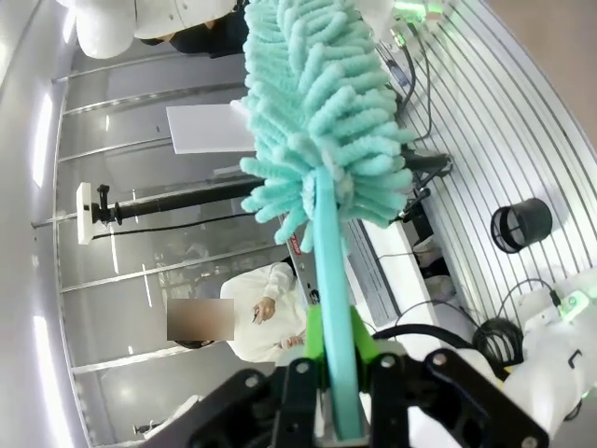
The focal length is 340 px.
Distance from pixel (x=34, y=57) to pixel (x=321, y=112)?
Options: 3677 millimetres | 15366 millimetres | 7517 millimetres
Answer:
3677 millimetres
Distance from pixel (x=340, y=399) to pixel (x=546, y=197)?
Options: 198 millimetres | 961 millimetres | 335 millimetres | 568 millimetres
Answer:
568 millimetres
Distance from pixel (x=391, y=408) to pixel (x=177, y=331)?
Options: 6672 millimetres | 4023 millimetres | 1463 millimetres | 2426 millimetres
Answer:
1463 millimetres
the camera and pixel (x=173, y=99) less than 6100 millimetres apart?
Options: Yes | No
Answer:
Yes
